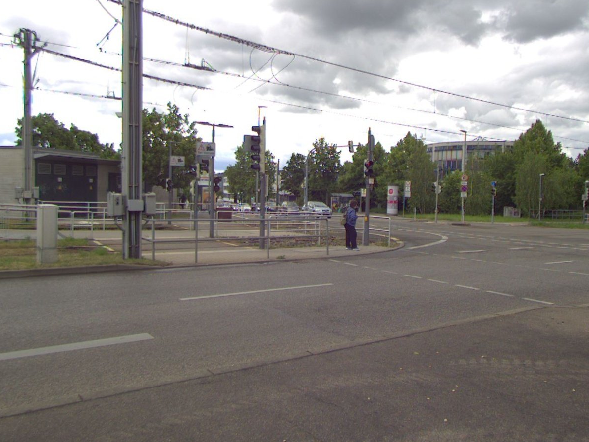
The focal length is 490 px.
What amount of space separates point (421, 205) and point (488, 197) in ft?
29.8

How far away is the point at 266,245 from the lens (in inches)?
602

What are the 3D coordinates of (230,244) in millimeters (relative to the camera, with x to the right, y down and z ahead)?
(-2035, 699, 15430)

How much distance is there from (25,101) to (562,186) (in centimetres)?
6318

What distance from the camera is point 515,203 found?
183ft

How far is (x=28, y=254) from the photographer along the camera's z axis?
11.0m

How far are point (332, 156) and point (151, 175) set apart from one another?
46194 millimetres

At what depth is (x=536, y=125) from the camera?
67.0 m

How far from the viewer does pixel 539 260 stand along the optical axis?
42.8 ft

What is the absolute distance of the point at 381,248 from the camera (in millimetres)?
15165

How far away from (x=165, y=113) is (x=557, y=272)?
26.6 metres

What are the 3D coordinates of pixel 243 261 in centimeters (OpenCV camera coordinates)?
(-119, 90, 1134)

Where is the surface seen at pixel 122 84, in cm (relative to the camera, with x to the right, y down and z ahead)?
(-386, -293, 1076)

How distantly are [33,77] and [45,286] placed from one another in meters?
14.7

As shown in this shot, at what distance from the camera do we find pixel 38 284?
8076mm

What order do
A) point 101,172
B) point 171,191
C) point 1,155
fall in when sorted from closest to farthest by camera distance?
point 1,155 < point 101,172 < point 171,191

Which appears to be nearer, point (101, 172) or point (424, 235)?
point (424, 235)

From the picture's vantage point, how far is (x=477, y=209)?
5627 centimetres

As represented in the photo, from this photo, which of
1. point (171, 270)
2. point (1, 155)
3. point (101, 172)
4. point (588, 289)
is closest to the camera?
point (588, 289)

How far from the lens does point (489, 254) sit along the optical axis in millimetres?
14273

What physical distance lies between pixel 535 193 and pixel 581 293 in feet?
168

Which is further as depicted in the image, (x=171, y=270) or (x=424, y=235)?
(x=424, y=235)

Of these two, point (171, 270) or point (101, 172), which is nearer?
point (171, 270)
